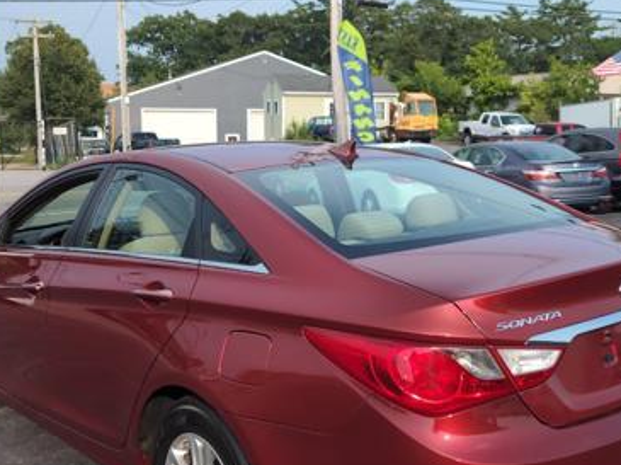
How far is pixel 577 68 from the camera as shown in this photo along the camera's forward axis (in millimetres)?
64510

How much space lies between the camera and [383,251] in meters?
2.74

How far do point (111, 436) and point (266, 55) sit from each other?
180 feet

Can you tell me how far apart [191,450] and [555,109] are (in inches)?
2444

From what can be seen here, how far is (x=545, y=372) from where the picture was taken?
7.74ft

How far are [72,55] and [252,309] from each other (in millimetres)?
59960

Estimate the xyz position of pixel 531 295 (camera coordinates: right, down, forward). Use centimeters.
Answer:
(63, 18, 241)

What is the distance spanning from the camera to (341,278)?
2548mm

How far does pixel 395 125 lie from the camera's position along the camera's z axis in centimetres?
4853

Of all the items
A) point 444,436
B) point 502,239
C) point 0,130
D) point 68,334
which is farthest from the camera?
point 0,130

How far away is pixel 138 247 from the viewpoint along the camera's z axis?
133 inches

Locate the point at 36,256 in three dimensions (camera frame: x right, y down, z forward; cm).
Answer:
(-126, 11, 398)

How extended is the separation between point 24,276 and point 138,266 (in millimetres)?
1001

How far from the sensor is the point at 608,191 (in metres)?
15.3

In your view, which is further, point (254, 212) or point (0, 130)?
point (0, 130)

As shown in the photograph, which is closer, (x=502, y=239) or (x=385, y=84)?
(x=502, y=239)

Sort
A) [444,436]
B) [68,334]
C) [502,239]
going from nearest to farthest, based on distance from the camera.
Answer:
[444,436], [502,239], [68,334]

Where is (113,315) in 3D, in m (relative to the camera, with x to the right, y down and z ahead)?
(-0.75, 0.32, 3.28)

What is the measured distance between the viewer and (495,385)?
230cm

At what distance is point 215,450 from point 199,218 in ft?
2.75

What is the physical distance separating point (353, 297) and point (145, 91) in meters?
53.7

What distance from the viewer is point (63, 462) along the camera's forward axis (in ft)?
14.0
